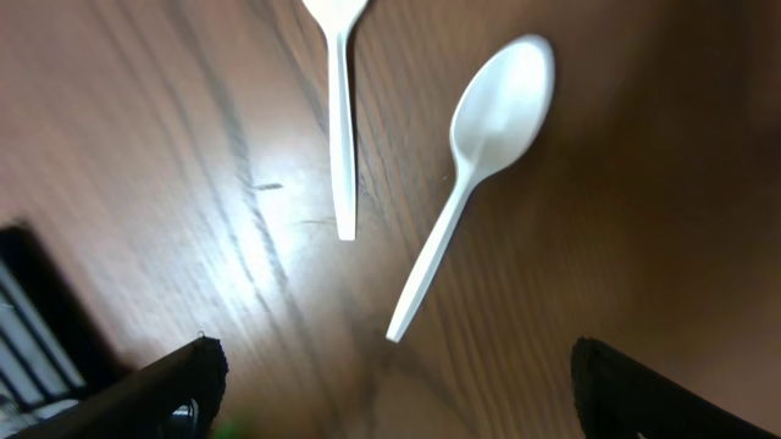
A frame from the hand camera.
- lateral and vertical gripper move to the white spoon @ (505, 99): right by 5.2 cm, up by 4.2 cm
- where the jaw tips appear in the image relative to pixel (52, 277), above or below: below
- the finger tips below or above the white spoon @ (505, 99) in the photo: below
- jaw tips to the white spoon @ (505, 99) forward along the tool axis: 11.5 cm
